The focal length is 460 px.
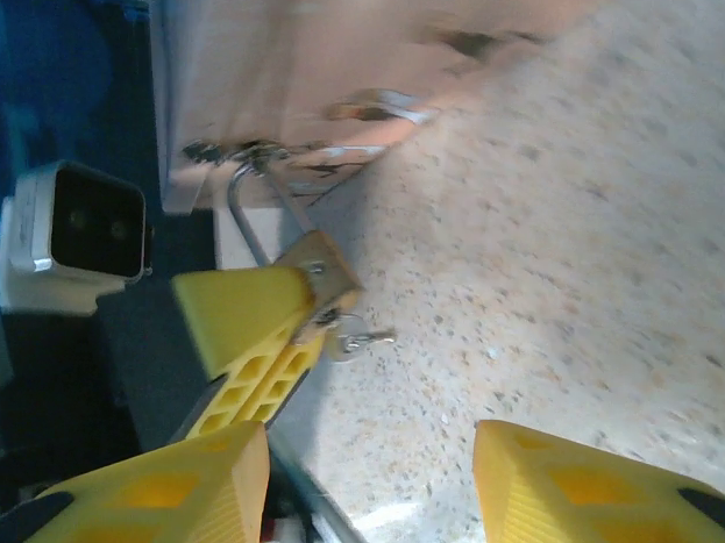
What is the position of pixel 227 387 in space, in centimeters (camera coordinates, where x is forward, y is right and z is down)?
(13.3, -3.9, 3.4)

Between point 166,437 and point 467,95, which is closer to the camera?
point 166,437

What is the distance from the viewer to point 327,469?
0.283 metres

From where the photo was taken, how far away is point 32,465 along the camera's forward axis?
12.7cm

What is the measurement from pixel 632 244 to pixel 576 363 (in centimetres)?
3.5

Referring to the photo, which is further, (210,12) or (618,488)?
(210,12)

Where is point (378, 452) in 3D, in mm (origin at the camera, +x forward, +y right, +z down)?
(222, 8, 89)

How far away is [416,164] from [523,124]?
0.181 feet

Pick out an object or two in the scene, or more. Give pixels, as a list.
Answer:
- key [353, 338]

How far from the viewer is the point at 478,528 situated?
0.158 metres

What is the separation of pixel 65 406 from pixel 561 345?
14.7 centimetres

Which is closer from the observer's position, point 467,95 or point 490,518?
point 490,518

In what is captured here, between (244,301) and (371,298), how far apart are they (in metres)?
0.092

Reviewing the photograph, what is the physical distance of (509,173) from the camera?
0.451 ft

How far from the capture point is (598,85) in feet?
0.362

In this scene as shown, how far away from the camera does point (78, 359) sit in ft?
0.482

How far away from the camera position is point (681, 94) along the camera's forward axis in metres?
0.094

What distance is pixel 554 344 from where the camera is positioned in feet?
0.415
